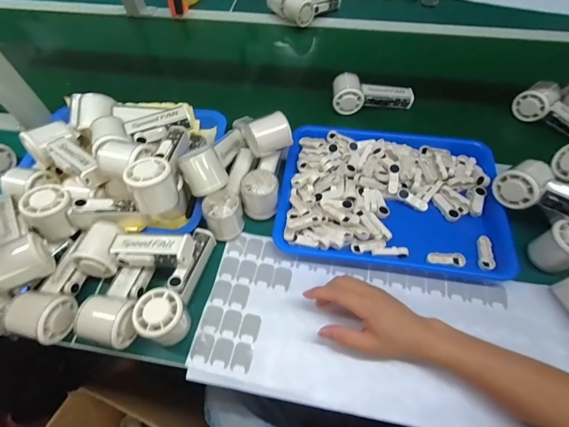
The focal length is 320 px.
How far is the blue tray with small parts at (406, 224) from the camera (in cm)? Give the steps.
Edge pixels: (278, 200), (509, 224)
True span ≈ 37.1 cm
Span in the image = √((509 − 278)² + (224 − 200)²) = 232 px
Distance from the camera = focal length × true span ÷ span in the image = 320 × 37.1 ÷ 232 = 51.2 cm
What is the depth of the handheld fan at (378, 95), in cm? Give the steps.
Edge pixels: (332, 94), (414, 95)
True span ≈ 15.9 cm
Span in the image = √((414 − 332)² + (95 − 94)²) = 82 px
Distance from the camera = focal length × true span ÷ span in the image = 320 × 15.9 ÷ 82 = 62.0 cm
